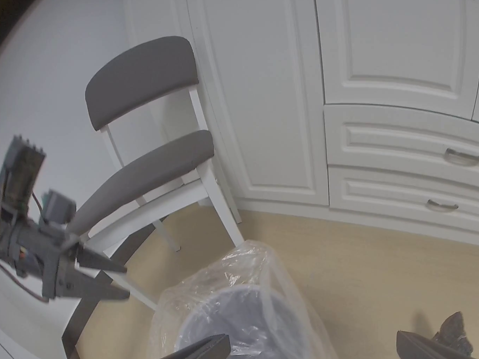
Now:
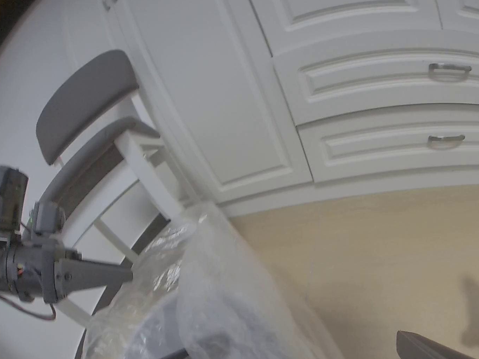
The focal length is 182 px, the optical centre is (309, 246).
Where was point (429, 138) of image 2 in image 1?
[429, 201]
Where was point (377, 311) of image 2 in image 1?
[350, 319]
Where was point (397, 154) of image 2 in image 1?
[400, 205]
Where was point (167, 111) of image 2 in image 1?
[220, 112]
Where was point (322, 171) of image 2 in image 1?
[338, 201]
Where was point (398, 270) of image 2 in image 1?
[372, 295]
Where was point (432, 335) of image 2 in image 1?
[382, 345]
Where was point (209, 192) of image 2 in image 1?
[239, 187]
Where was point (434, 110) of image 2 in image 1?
[439, 181]
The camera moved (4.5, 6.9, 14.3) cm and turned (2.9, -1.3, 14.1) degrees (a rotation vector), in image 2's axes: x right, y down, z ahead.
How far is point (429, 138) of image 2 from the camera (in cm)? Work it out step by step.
Match in image 1: (429, 201)
Lens distortion: too large to triangulate
Depth by eye ≈ 38.6 cm
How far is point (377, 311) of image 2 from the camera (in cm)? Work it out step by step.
Match in image 1: (350, 319)
Lens distortion: too large to triangulate
Depth by eye ≈ 32.6 cm
